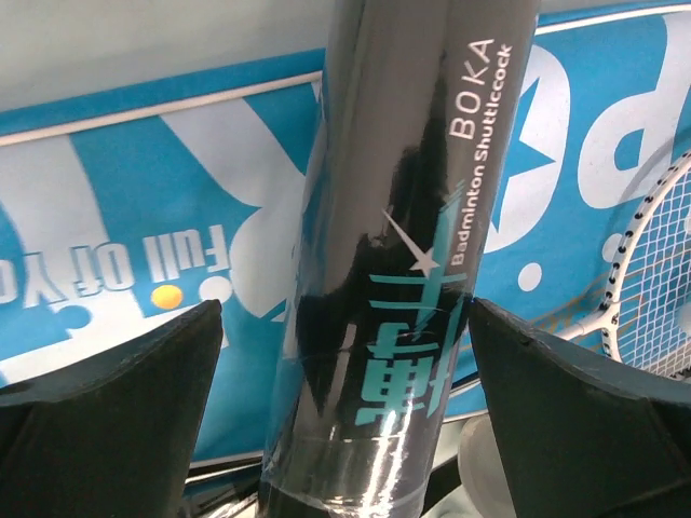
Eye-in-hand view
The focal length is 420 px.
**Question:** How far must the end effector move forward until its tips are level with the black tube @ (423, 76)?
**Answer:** The approach-axis offset between the TCP and the black tube is 3.0 cm.

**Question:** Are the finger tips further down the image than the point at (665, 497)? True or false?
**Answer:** False.

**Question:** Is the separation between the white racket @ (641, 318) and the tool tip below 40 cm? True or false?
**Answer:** true

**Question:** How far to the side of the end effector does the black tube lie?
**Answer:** Lining my fingers up with the black tube takes a sideways move of 2.2 cm right.

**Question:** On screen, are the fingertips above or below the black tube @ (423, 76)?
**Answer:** In the 2D image, the fingertips are below the black tube @ (423, 76).

